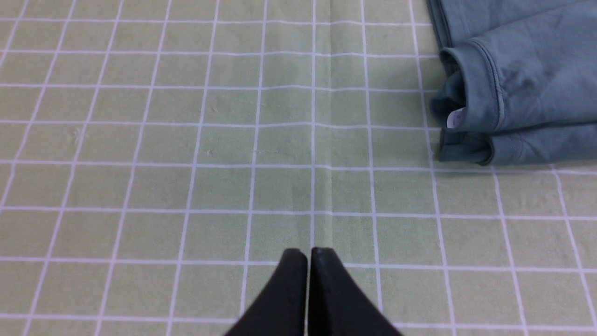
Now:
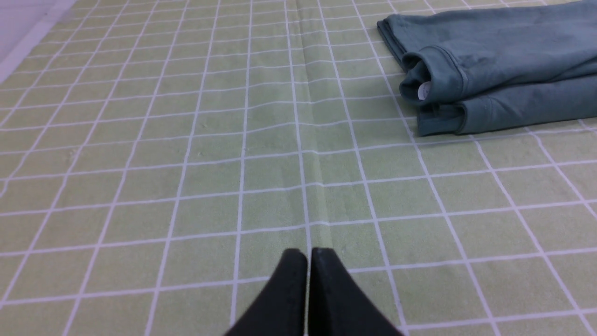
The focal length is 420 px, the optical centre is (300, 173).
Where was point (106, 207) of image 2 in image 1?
[117, 213]
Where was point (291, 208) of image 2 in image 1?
[298, 240]
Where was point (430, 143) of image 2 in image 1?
[449, 170]
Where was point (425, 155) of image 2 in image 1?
[440, 187]
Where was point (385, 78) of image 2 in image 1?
[417, 62]
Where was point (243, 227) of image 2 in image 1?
[251, 257]
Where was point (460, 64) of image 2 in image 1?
[501, 86]
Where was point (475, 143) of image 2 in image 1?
[493, 178]
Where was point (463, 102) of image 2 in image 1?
[493, 140]
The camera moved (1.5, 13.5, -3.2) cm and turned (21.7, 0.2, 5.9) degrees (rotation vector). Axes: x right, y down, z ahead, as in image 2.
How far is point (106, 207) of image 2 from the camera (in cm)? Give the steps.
Same point in image 1: (117, 213)
Lens distortion: small
With the camera's turn undone = (117, 213) rotated by (-21.7, -0.2, -5.9) degrees = (106, 411)
Disparity in y = 411 - 207 = 204 px
Pixels from centre = 411 - 173 = 238 px
Depth = (focal length * move down - pixels from centre * move ahead) / disparity = (420 * 13.5 - 238 * (-3.2)) / 204 = (5670 - (-761.6)) / 204 = 6431.6 / 204 = 31.5 cm
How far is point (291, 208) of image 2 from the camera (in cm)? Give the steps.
Same point in image 1: (298, 240)
Lens distortion: small
With the camera's turn undone = (298, 240) rotated by (-21.7, -0.2, -5.9) degrees = (313, 423)
Disparity in y = 423 - 208 = 215 px
Pixels from centre = 423 - 173 = 250 px
Depth = (focal length * move down - pixels from centre * move ahead) / disparity = (420 * 13.5 - 250 * (-3.2)) / 215 = (5670 - (-800)) / 215 = 6470 / 215 = 30.1 cm
